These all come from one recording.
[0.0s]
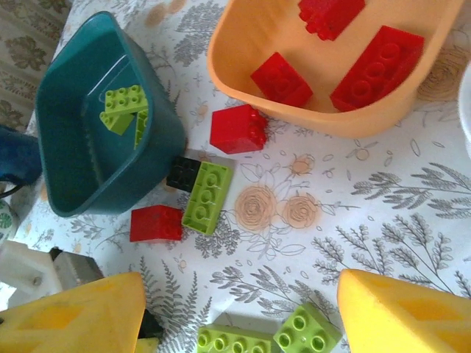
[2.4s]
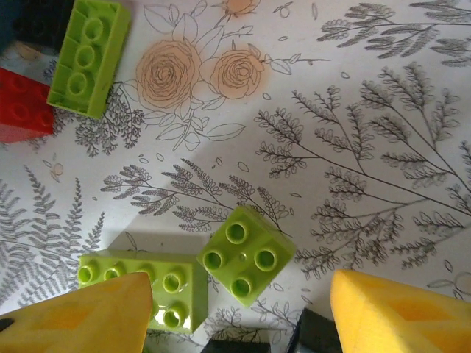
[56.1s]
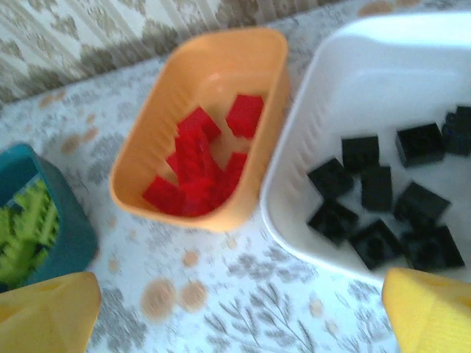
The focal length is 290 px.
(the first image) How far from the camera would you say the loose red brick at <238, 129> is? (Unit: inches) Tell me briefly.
It's roughly 9.6 in from the lens.
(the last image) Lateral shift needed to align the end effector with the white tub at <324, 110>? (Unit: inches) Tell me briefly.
Close to 3.8 in right.
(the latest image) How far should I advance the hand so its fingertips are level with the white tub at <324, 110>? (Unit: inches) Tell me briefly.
Close to 9.7 in.
